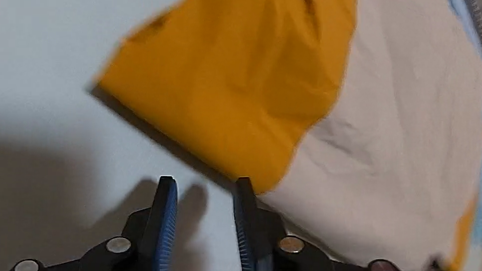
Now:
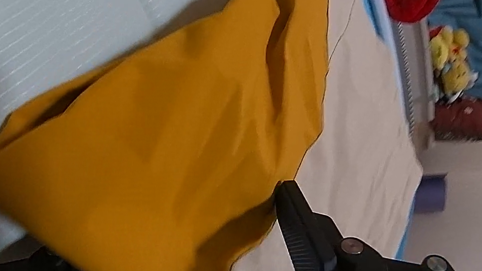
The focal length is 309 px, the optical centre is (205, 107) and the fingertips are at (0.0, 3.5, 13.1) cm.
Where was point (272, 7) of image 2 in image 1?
out of view
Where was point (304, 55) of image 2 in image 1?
out of view
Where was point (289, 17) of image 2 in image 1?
out of view
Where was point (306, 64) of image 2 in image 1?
out of view
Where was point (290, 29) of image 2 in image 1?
out of view
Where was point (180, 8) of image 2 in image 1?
out of view
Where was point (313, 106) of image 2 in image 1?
[342, 7]
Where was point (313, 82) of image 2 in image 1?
out of view
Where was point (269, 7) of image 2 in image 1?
out of view
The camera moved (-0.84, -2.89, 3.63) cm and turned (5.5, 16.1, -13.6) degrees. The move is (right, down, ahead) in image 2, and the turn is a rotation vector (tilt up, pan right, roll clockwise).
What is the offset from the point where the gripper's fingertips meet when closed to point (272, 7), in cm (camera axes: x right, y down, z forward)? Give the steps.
Match in image 1: out of view, so can't triangulate
Depth ≈ 14.6 cm
Right of the camera ≈ 3.3 cm
Down from the camera ≈ -5.0 cm
From the fingertips = (right, down, depth) − fingertips = (3.3, -5.0, 14.6) − (0.0, 3.5, 13.1) = (3.3, -8.5, 1.5) cm
Between the fingers? no
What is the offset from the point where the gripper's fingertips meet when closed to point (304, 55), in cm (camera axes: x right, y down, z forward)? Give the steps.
Match in image 1: out of view, so can't triangulate
Depth ≈ 14.8 cm
Right of the camera ≈ 5.0 cm
Down from the camera ≈ -2.6 cm
From the fingertips = (right, down, depth) − fingertips = (5.0, -2.6, 14.8) − (0.0, 3.5, 13.1) = (5.0, -6.1, 1.7) cm
Between the fingers? no
